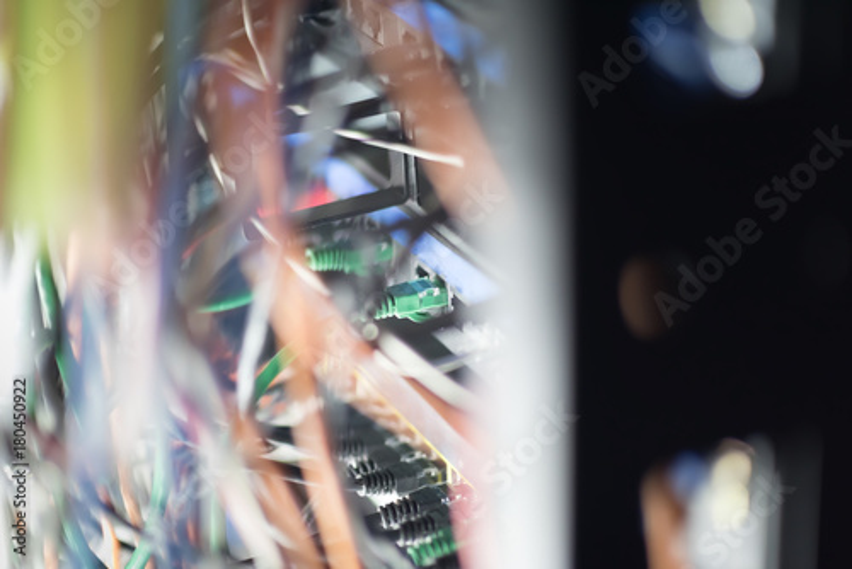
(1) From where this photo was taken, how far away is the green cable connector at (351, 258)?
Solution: 45.2 cm
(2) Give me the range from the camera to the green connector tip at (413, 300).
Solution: 43.5 cm
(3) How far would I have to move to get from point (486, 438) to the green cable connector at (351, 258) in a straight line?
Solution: 8.6 cm
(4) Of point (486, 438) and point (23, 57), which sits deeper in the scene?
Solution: point (23, 57)
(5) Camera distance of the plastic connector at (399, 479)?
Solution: 43.9 cm
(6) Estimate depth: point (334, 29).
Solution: 45.7 cm
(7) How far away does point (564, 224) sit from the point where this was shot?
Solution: 40.1 cm
